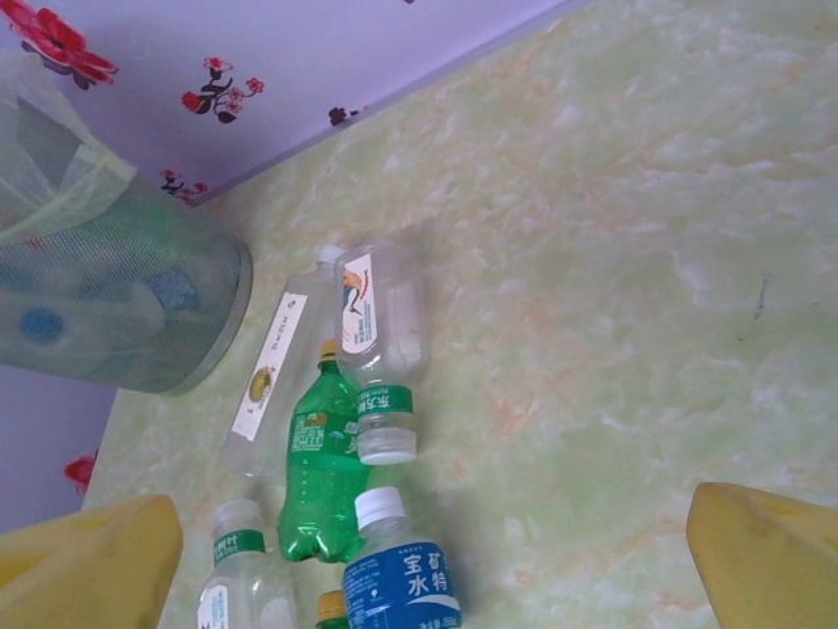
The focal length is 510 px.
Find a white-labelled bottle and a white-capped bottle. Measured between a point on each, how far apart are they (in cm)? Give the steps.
White-labelled bottle: at (286, 370), depth ≈ 40.7 cm
White-capped bottle: at (382, 353), depth ≈ 35.3 cm
Gap in the image plane ≈ 8.4 cm
Depth gap = 40.7 - 35.3 = 5.4 cm
Distance = √(gap in the image plane² + depth gap²) = √(8.4² + 5.4²) = 10.0 cm
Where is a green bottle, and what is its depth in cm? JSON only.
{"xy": [330, 606], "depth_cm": 32.7}
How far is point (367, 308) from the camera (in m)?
0.369
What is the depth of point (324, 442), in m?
0.351
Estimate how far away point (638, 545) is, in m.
0.269
